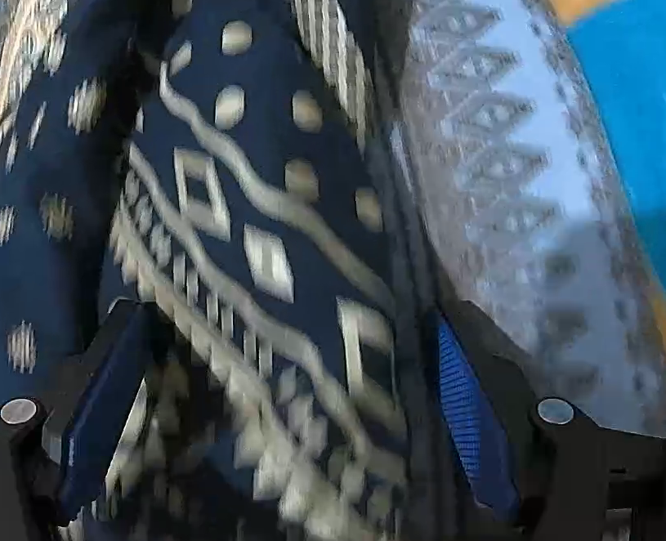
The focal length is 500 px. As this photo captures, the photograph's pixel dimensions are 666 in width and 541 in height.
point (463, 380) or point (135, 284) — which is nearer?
point (463, 380)

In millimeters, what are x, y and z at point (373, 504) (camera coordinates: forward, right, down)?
(84, 8, 42)

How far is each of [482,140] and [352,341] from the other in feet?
0.215

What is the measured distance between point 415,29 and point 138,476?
13.6 cm

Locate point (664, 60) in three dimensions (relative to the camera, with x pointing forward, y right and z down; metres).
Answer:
(0.114, 0.099, -0.055)

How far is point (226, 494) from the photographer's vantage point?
0.291 ft

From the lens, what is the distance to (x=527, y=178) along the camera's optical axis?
11.9cm

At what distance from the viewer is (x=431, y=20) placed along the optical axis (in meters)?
0.129

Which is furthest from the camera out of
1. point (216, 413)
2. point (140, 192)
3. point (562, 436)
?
point (140, 192)

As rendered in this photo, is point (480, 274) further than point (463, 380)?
Yes

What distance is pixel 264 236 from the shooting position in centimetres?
9.9

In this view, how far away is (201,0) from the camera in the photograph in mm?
117

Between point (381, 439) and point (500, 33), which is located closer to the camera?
point (381, 439)

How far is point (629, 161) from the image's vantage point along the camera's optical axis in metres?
0.112

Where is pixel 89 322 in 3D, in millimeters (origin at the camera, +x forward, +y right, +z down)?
(120, -62, 15)

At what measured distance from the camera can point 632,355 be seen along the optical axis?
0.102m

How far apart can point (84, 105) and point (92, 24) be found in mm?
23

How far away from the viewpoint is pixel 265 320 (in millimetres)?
99

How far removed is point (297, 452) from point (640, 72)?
0.129 metres

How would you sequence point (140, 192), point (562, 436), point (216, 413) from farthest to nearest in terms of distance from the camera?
point (140, 192)
point (216, 413)
point (562, 436)

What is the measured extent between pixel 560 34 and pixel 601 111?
0.085ft

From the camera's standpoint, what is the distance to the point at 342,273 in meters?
0.097

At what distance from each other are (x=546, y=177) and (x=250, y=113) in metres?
0.074
